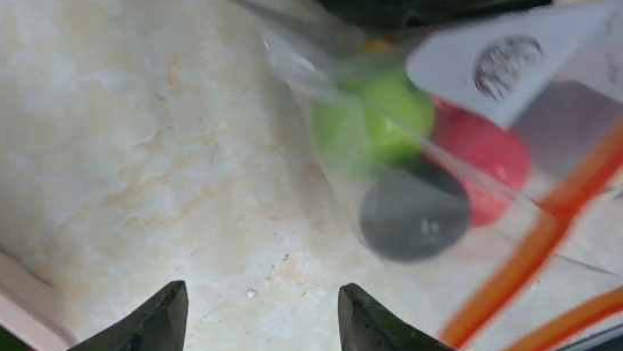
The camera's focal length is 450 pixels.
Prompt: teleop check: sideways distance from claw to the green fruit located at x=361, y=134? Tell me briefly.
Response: 2.3 in right.

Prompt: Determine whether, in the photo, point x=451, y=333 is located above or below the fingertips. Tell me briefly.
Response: Point x=451, y=333 appears below the fingertips in the photo.

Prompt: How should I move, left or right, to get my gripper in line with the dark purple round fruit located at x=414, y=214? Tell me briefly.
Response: Pretty sure it's right.

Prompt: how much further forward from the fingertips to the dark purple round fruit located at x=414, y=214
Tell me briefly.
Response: About 4.0 in, forward only.

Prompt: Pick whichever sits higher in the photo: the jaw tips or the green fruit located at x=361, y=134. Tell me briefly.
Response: In the photo, the green fruit located at x=361, y=134 appears higher than the jaw tips.

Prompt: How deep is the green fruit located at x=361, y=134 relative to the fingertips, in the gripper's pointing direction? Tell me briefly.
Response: About 5.6 in, forward only.

